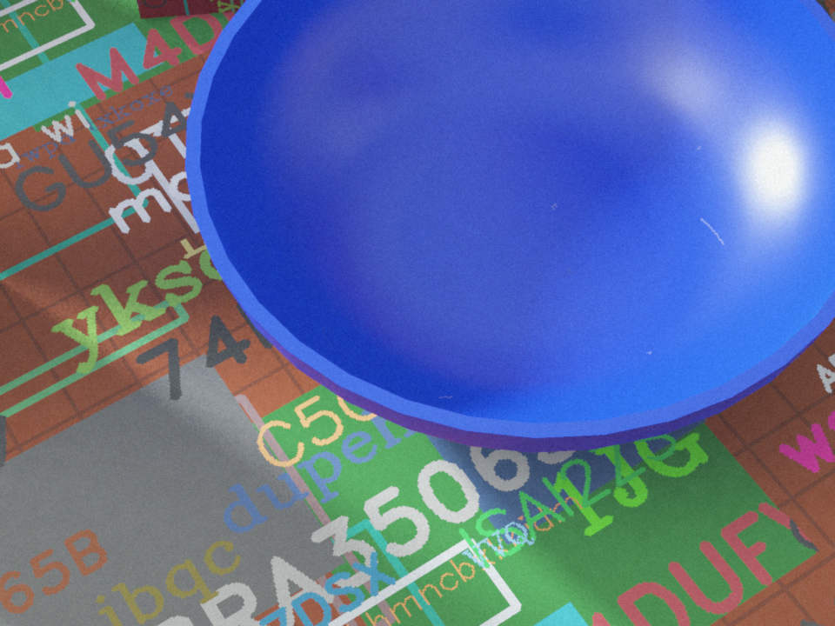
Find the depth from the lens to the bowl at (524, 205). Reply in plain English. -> 344 millimetres.
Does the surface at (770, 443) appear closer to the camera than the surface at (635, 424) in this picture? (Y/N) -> N
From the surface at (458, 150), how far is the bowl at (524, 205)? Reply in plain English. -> Best guess: 22 millimetres.
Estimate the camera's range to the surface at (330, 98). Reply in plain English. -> Around 350 millimetres.
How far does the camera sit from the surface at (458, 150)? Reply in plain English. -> It's about 353 millimetres away.
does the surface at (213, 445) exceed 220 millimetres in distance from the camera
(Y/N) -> Y
